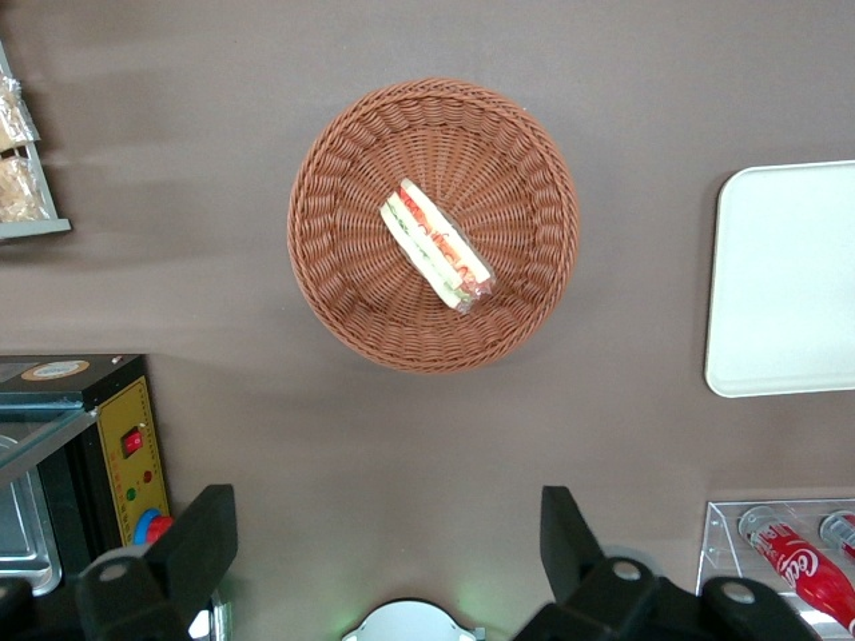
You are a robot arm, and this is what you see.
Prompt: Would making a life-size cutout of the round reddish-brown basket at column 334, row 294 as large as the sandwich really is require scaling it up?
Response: no

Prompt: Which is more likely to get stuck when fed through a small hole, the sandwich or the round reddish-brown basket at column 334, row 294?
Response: the round reddish-brown basket

